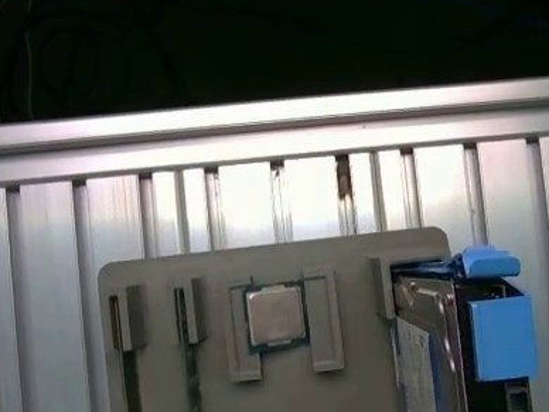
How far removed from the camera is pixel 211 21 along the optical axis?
3.799 ft

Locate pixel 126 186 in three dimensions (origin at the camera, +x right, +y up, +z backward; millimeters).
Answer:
(-88, 11, -348)

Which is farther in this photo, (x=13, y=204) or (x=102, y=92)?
(x=102, y=92)

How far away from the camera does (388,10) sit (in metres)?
1.128

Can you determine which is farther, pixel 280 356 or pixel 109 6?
pixel 109 6

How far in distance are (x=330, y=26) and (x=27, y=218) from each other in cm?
90.4

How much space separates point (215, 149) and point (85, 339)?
5.37 inches

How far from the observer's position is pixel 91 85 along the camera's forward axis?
3.813 feet

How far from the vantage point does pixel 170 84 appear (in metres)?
1.148

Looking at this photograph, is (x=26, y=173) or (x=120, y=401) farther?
(x=26, y=173)

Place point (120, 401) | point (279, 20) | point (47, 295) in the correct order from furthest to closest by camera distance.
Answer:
point (279, 20) → point (47, 295) → point (120, 401)

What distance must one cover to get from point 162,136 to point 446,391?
0.229 meters

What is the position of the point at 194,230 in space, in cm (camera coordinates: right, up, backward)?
(-4.7, -1.5, -34.2)

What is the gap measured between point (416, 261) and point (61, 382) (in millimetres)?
220

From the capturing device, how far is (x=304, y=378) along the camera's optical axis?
12.62 inches

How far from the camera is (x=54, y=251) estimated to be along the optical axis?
0.347m

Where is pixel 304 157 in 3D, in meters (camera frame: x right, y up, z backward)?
(0.019, 0.029, -0.342)

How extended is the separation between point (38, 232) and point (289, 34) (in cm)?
88.5

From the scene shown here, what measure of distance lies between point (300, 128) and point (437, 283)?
0.550 ft

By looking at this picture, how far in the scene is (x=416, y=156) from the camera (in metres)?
0.337

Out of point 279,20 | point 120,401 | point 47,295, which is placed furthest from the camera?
point 279,20

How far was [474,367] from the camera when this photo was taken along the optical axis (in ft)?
0.566

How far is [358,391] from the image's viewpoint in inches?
12.48
